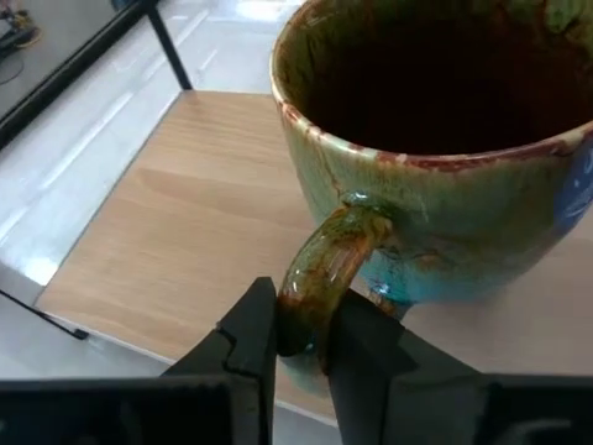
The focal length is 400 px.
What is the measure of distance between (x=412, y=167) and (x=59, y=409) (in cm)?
6.7

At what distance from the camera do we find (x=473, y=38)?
13.0 cm

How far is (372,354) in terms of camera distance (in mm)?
67

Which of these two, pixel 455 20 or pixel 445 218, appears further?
pixel 455 20

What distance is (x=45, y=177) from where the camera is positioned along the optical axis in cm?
37.2

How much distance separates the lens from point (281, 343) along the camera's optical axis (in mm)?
87

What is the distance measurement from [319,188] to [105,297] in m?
0.189

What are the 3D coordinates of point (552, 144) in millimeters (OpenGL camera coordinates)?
(44, 13, -72)

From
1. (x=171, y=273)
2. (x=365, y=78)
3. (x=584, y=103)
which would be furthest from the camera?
(x=171, y=273)

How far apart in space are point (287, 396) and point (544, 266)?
0.475 ft

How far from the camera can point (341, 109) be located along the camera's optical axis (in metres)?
0.138

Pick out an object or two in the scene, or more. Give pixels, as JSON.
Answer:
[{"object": "mug", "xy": [442, 148]}]

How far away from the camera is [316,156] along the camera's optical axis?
0.295 ft

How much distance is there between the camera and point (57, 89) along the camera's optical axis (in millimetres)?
444

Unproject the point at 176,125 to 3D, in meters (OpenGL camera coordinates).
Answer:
(-0.095, 0.076, -0.307)

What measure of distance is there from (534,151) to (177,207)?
0.227 m

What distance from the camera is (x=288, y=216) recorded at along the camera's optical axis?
250mm

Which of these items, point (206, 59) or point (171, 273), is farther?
point (206, 59)
